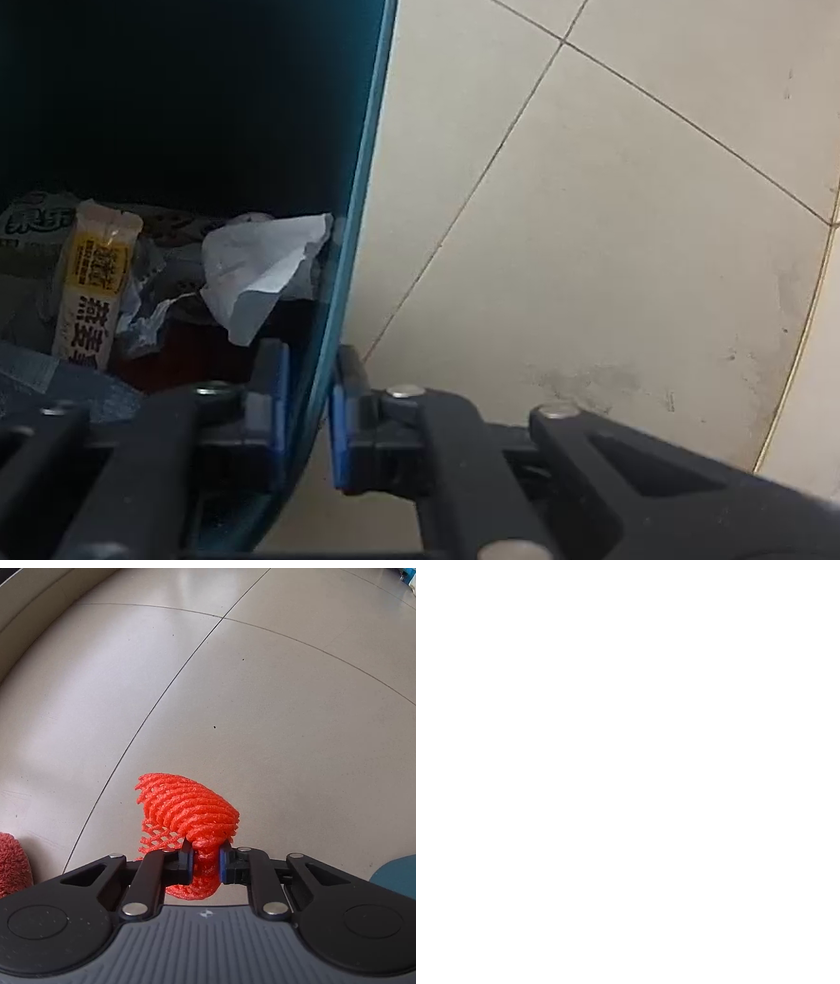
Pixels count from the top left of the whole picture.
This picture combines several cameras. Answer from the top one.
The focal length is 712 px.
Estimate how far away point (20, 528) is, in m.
0.062
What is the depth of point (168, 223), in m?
0.383
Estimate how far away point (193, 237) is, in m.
0.375
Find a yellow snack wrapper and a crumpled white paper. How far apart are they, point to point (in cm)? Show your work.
Yellow snack wrapper: at (99, 286), depth ≈ 29.6 cm
Crumpled white paper: at (259, 266), depth ≈ 26.0 cm
Gap across the image ≈ 7.5 cm
Depth gap = 29.6 - 26.0 = 3.6 cm
Distance = √(gap across the image² + depth gap²) = √(7.5² + 3.6²) = 8.3 cm
